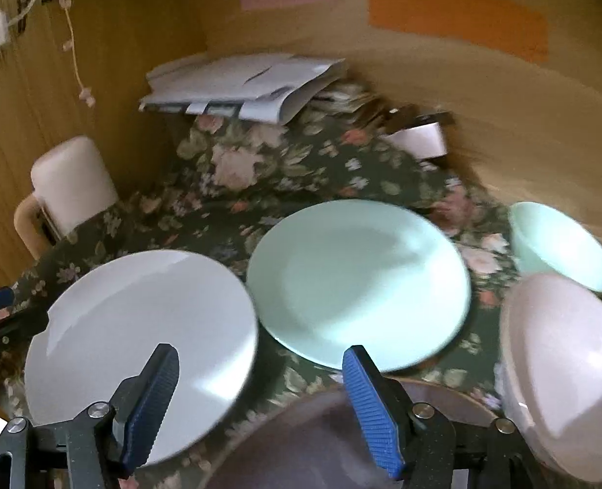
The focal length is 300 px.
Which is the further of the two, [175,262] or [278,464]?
[175,262]

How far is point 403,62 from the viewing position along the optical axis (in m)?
0.291

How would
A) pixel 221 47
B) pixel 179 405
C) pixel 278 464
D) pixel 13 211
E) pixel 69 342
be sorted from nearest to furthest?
pixel 278 464 → pixel 179 405 → pixel 69 342 → pixel 13 211 → pixel 221 47

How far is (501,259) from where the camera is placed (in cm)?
26.9

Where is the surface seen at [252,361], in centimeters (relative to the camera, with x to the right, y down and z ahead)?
(-2.9, 7.2, 17.5)

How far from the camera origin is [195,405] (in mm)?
159

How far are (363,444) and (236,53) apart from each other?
0.487 meters

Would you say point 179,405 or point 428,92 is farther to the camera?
point 428,92

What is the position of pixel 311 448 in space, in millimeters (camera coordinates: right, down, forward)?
(9, 111, 139)

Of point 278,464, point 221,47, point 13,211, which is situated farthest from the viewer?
point 221,47

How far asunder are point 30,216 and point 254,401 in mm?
280

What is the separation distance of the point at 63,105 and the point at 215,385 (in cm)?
33.8

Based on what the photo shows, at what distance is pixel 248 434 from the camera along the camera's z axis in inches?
5.36

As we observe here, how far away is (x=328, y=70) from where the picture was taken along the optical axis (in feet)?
0.893

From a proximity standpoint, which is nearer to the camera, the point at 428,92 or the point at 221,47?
the point at 428,92

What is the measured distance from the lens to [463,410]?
0.448ft

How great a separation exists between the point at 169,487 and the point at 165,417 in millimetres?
47

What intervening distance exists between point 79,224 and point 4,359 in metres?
0.174

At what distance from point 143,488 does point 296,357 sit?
0.450 ft

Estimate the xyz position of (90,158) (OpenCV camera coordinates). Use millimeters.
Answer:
(-202, -93, 238)

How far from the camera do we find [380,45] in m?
0.291

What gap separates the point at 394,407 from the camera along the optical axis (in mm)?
73

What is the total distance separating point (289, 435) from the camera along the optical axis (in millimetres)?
142
